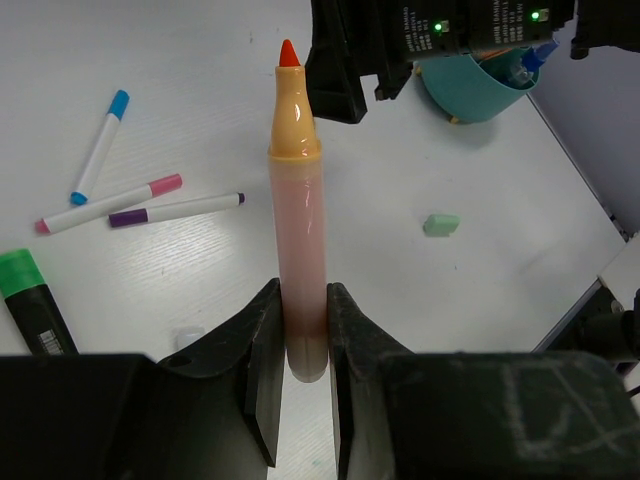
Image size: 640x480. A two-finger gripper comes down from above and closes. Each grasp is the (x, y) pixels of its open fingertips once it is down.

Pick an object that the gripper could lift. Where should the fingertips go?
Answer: [[436, 211], [443, 241]]

